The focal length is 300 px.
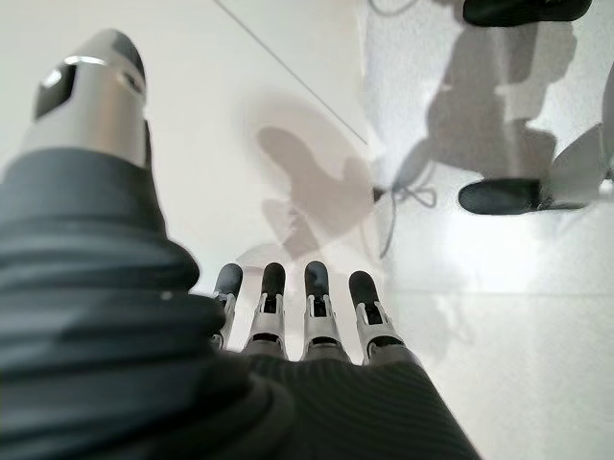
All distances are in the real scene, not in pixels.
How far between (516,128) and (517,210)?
5.58 inches

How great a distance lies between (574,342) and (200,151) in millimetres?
658

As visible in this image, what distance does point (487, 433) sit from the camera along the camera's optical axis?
54.0 cm

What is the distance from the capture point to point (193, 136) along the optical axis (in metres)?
0.163

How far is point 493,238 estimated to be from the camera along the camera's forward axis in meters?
0.543

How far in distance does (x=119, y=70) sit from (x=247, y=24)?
0.616 ft

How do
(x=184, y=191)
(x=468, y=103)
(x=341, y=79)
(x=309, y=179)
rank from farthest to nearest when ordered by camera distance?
(x=468, y=103)
(x=341, y=79)
(x=309, y=179)
(x=184, y=191)

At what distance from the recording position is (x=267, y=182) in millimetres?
227

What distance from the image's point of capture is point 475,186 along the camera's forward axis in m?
0.547

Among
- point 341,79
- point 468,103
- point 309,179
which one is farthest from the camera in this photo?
point 468,103

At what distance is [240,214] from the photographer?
193 millimetres

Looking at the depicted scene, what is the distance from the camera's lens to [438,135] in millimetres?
577

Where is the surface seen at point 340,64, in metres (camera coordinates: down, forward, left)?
(-0.211, 0.433, -0.077)

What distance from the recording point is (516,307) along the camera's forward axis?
0.529 meters

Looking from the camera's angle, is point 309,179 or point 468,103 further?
point 468,103

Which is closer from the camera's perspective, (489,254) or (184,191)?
(184,191)

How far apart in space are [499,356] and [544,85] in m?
0.467

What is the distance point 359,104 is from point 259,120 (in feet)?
1.139

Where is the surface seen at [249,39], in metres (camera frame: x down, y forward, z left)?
(-0.127, 0.225, 0.027)

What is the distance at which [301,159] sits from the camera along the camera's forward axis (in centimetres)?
28.7

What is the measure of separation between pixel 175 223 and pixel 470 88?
61.1 cm

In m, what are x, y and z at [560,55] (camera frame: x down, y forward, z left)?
(-0.261, 0.509, -0.452)
